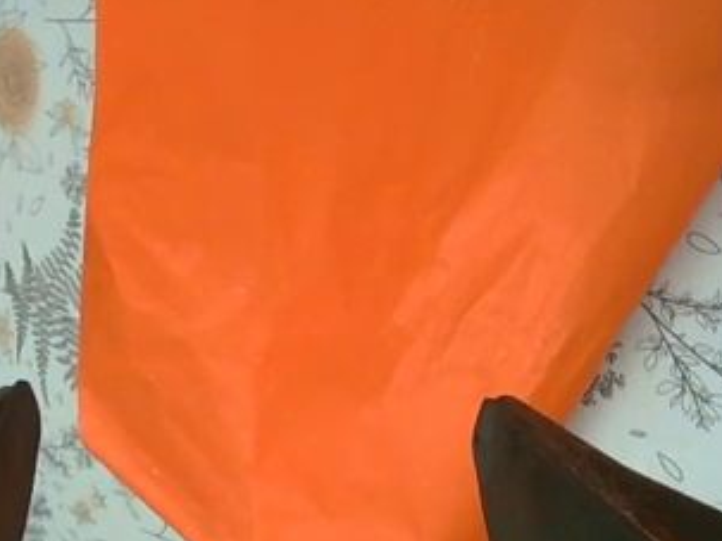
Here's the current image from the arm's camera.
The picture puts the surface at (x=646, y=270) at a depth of 22 centimetres.
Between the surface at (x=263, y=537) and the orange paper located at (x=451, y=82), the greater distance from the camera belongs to the surface at (x=263, y=537).
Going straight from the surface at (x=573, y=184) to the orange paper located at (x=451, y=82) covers 4 centimetres.
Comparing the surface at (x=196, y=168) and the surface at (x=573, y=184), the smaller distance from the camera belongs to the surface at (x=573, y=184).
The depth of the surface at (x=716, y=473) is 24 centimetres.
